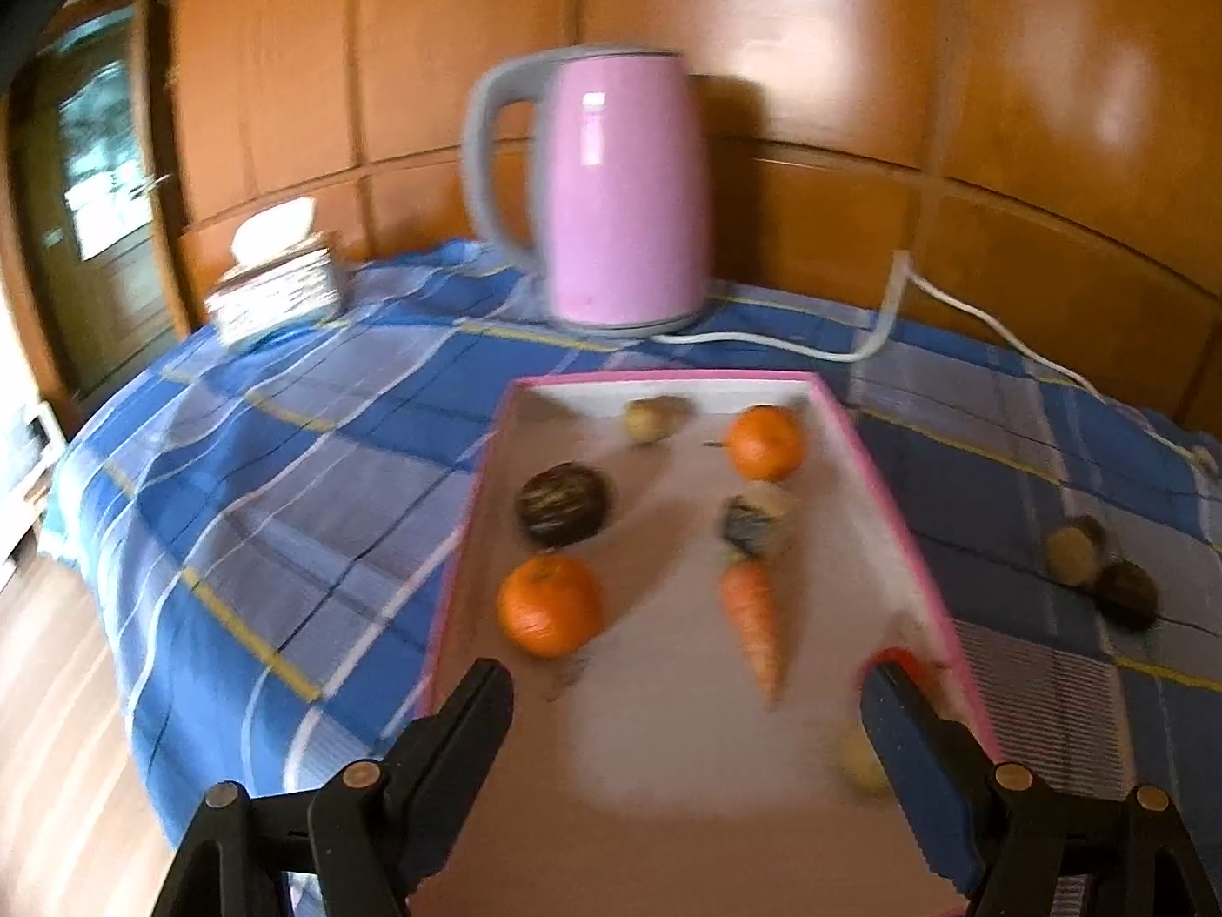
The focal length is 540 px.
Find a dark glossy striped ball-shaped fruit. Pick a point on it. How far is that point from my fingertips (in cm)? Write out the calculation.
Where the fingertips would meet: pixel (683, 656), depth ≈ 13.1 cm
Dark glossy striped ball-shaped fruit: pixel (564, 506), depth ≈ 23.7 cm
Ahead = object depth − fingertip depth = 23.7 − 13.1 = 10.6 cm
Right of the fingertips ≈ -5.4 cm
Down from the fingertips ≈ -4.0 cm
Straight-line distance = √(ahead² + right² + down²) = √(10.6² + (-5.4)² + (-4.0)²) = 12.6 cm
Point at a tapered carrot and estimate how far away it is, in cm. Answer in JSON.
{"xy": [757, 622], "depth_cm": 20.4}
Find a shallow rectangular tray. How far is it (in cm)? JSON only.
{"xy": [891, 525], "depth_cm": 22.8}
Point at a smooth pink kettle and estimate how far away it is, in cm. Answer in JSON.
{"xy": [625, 191], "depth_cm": 33.9}
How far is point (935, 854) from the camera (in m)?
0.065
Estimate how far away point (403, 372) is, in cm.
38.7
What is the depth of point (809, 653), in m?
0.209
